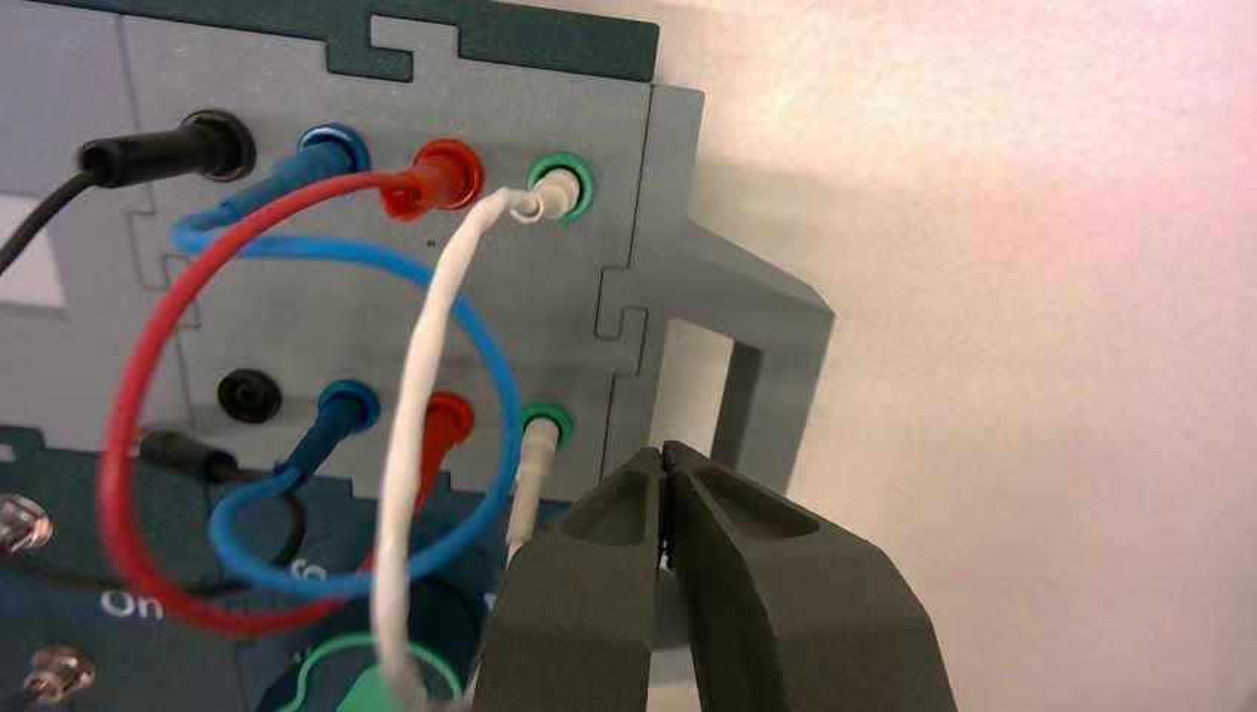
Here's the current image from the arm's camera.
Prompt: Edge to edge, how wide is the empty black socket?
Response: 15mm

